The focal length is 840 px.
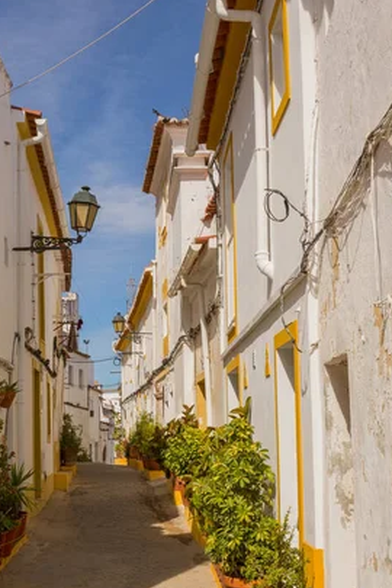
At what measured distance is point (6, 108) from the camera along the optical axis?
505 inches

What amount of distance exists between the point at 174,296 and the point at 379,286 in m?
14.8

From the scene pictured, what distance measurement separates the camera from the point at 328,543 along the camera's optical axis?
544cm

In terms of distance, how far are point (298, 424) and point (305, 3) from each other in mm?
3046

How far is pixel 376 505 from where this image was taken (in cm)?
431

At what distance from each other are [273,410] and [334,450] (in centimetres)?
213

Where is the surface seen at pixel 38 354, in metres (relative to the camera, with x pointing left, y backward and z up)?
(3.03, -16.12, -1.17)

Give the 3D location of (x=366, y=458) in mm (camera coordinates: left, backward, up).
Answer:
(-915, -4525, -880)

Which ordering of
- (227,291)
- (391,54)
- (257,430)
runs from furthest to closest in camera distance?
(227,291), (257,430), (391,54)

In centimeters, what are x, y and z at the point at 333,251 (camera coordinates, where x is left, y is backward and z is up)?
(-85, -531, 26)

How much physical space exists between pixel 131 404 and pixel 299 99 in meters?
31.0

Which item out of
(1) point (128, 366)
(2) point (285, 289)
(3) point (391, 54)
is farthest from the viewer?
(1) point (128, 366)

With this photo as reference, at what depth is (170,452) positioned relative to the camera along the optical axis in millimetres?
12146

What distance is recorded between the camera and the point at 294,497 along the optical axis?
7.12 m

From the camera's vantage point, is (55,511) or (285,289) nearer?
(285,289)

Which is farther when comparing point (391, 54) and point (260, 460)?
point (260, 460)

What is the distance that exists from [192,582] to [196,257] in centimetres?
531

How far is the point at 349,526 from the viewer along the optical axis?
212 inches

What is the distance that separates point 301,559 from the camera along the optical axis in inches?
245

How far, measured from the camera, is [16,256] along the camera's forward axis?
44.9 ft

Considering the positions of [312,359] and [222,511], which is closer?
[312,359]

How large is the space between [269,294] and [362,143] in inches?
121

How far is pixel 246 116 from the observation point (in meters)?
8.90
